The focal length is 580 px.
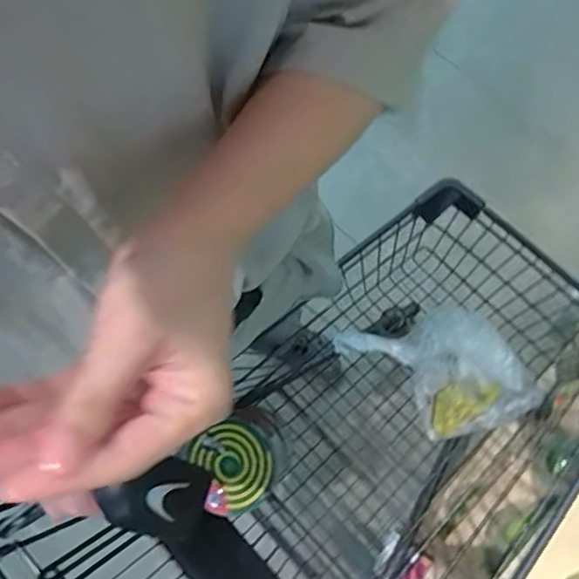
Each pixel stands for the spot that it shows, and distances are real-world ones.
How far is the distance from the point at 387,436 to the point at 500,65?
1.56 meters

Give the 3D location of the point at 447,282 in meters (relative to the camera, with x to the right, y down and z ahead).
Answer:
(0.293, -0.012, 1.076)

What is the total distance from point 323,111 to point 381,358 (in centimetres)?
78.9

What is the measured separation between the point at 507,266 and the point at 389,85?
26.88 inches

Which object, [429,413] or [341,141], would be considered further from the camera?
[429,413]

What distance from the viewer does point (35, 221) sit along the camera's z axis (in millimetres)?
298

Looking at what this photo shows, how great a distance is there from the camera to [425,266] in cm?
108.7

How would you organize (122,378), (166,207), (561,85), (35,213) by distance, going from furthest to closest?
(561,85) → (166,207) → (35,213) → (122,378)

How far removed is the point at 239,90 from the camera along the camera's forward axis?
0.36m

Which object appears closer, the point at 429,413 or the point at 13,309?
the point at 13,309

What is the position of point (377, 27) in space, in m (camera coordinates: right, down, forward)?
(0.053, -0.157, 0.349)

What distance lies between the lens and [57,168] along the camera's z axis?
0.29m

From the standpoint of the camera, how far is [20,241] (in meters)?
0.30

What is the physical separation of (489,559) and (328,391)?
394mm

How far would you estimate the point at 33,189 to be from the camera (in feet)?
0.95

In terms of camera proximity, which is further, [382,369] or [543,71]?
[543,71]

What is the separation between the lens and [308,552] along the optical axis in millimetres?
1064

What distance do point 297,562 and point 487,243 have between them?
63.6 cm

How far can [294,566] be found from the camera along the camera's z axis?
3.310 ft

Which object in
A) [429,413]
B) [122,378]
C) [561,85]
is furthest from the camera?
[561,85]

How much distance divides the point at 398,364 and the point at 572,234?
108.1 centimetres

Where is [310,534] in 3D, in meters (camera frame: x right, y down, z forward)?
(0.039, 0.452, 1.071)

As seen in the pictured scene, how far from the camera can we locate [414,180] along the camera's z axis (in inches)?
67.45
